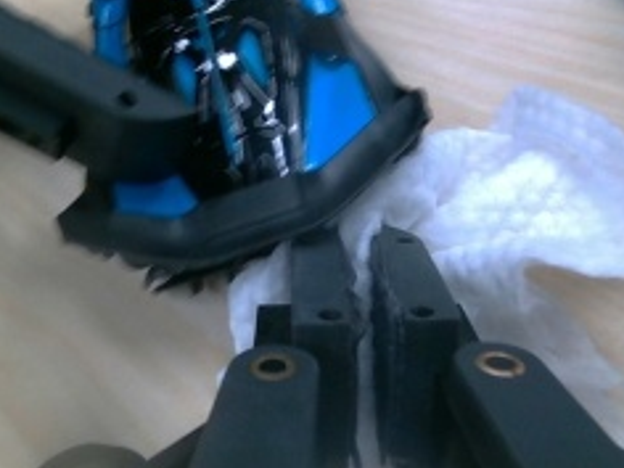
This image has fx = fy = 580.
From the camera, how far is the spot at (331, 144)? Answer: 10.3 cm.
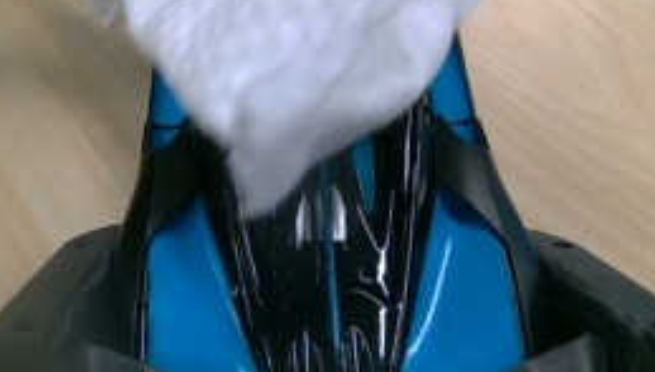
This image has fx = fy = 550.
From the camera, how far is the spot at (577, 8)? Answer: 16.6 cm.
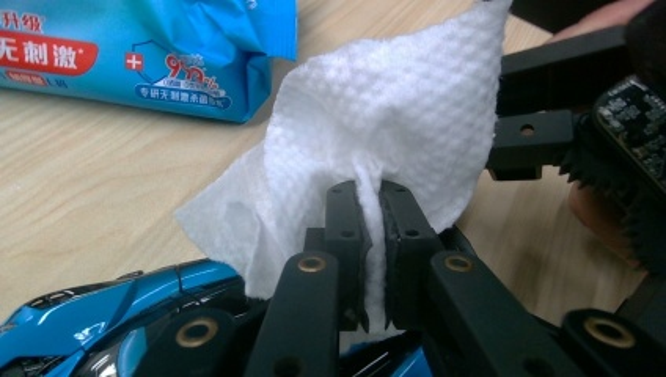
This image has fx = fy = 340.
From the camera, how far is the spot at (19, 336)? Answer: 8.8 cm.
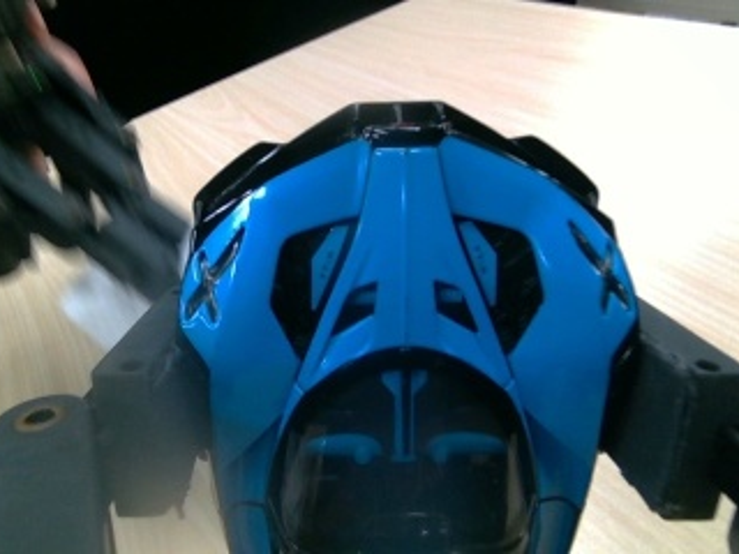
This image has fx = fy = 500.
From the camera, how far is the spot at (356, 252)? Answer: 6.3 cm.
